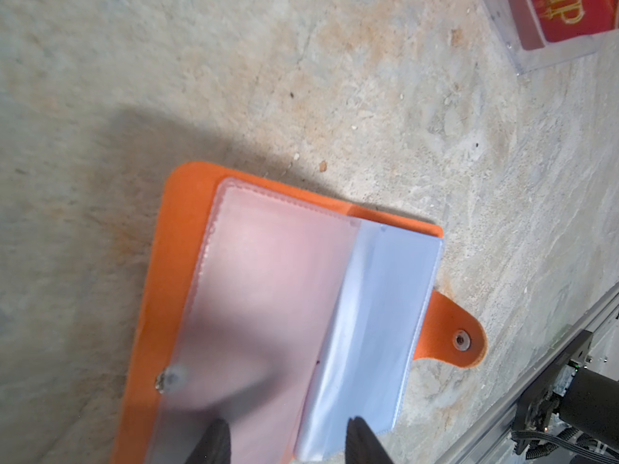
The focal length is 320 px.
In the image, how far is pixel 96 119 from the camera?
0.233ft

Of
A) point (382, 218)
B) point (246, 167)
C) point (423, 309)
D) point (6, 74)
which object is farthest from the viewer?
point (423, 309)

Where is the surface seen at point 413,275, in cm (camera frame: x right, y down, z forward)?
(4.5, 1.8, 14.1)

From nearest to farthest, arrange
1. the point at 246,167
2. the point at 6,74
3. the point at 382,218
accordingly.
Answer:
1. the point at 6,74
2. the point at 246,167
3. the point at 382,218

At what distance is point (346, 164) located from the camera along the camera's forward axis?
12.3 cm

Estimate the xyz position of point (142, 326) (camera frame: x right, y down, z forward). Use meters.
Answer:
(-0.041, 0.022, 0.074)

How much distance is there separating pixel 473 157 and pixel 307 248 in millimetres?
129

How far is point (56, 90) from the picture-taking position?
0.066 metres

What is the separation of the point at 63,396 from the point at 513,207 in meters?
0.259

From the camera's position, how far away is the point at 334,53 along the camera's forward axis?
0.361 ft

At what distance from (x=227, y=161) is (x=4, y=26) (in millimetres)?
51

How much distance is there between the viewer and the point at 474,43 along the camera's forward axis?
15.9 centimetres

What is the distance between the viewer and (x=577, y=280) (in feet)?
1.268

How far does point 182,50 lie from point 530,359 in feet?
1.331

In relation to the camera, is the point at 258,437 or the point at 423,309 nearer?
the point at 258,437

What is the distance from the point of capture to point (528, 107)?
20.9 cm

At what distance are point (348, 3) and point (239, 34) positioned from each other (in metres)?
0.043

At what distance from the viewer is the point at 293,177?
4.29 inches

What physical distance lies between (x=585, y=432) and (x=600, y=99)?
32.5cm

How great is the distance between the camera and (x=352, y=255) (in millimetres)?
113

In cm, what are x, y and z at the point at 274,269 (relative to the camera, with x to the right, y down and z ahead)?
(-1.0, 1.0, 9.0)

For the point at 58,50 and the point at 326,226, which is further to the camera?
the point at 326,226

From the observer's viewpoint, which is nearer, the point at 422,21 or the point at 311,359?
the point at 311,359
